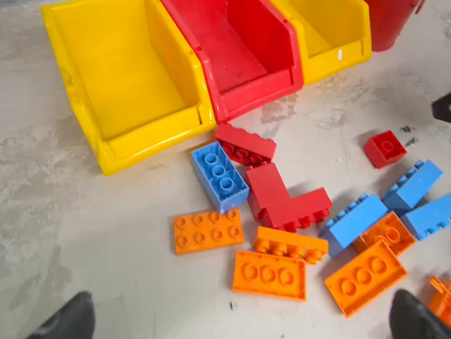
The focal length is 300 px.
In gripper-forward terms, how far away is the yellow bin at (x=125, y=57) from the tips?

331 mm.

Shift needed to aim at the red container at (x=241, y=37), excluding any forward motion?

6 mm to the right and 6 mm up.

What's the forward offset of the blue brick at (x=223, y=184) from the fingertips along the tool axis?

183 mm.

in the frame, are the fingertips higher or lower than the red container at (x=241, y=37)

Lower.

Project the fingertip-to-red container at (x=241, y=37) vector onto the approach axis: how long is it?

381 mm.

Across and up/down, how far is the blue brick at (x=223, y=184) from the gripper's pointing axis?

14 mm to the left and 90 mm down.

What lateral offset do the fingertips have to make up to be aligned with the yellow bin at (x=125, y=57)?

145 mm to the left.

